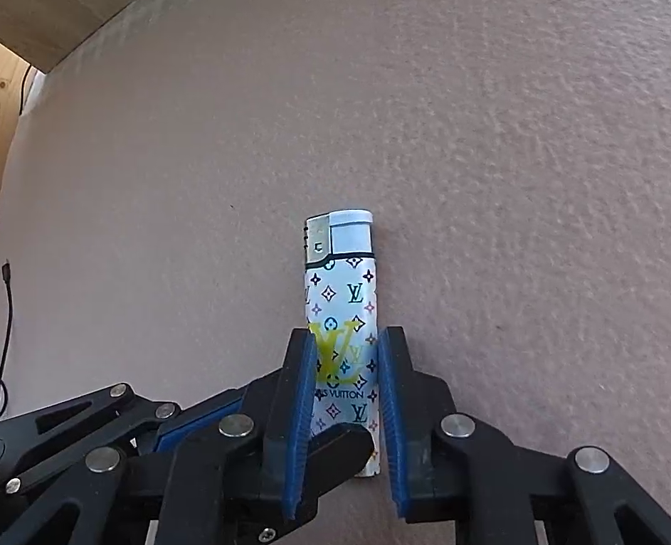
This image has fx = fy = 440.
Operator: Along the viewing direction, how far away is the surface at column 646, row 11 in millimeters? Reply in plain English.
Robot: About 91 millimetres from the camera.
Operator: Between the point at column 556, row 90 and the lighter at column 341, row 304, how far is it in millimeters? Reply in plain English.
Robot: approx 90 millimetres
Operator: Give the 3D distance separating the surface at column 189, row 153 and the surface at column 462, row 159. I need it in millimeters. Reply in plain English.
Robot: Approximately 135 millimetres.
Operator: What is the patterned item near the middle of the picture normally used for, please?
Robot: Making a small flame
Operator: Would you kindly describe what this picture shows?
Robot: A black gripper with blue pads is positioned around a white lighter with a colourful monogram pattern, on a brownish textured surface.
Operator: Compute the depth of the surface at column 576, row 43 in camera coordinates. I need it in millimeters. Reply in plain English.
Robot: Approximately 105 millimetres.
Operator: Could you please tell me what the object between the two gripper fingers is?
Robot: A patterned lighter
